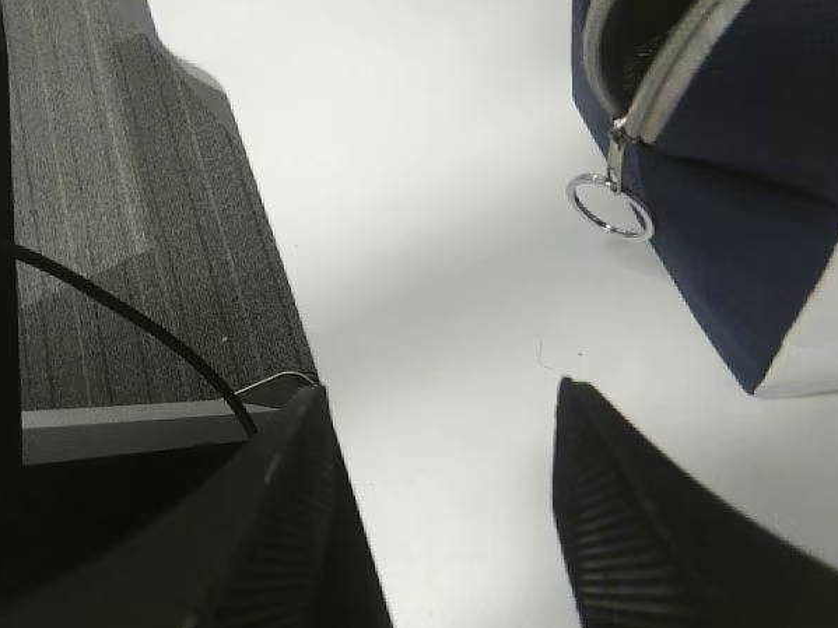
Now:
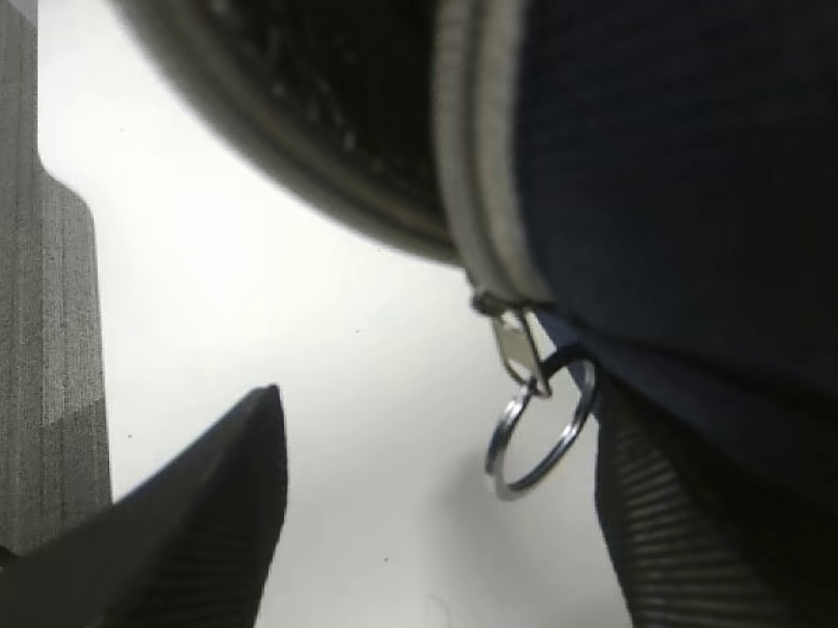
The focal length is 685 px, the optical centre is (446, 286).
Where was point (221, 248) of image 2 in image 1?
[343, 122]
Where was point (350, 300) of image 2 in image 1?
[454, 163]
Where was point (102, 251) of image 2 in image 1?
[240, 120]
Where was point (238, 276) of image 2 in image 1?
[361, 143]
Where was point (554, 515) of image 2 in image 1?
[609, 299]
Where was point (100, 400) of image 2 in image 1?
[263, 231]
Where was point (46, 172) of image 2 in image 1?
[172, 53]
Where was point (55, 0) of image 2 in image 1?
out of view
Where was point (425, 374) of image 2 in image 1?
[516, 214]
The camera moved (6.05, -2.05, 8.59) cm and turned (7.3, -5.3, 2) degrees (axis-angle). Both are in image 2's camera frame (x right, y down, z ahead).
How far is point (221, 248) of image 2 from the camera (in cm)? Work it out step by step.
In image 1: (343, 122)
Lens distortion: small
With the camera's turn undone = (343, 122) rotated by (-7.3, 5.3, -2) degrees = (405, 216)
Shift in x = 405 - 221 = 184 px
Pixels from centre = 405 - 446 = -41 px
Depth = (focal length × move right - pixels from centre × move ahead) / shift = (685 × 6.05 - (-41) × 8.59) / 184 = (4144.25 - (-352.19)) / 184 = 4496.44 / 184 = 24.4 cm
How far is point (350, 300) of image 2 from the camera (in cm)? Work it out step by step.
In image 1: (454, 163)
Lens distortion: small
With the camera's turn undone = (454, 163) rotated by (-7.3, 5.3, -2) degrees = (514, 250)
Shift in x = 514 - 350 = 164 px
Pixels from centre = 514 - 446 = 68 px
Depth = (focal length × move right - pixels from centre × move ahead) / shift = (685 × 6.05 - 68 × 8.59) / 164 = (4144.25 - 584.12) / 164 = 3560.13 / 164 = 21.7 cm
